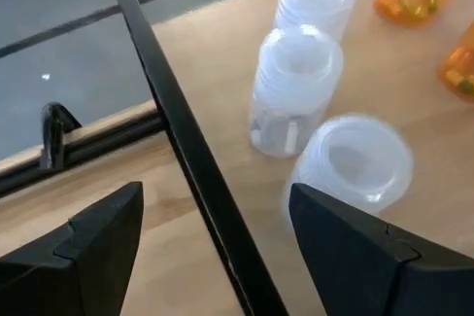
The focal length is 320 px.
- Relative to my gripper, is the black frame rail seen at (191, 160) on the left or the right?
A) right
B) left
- B) left
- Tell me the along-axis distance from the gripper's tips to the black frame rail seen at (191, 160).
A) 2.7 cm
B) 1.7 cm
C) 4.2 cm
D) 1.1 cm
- A) 2.7 cm
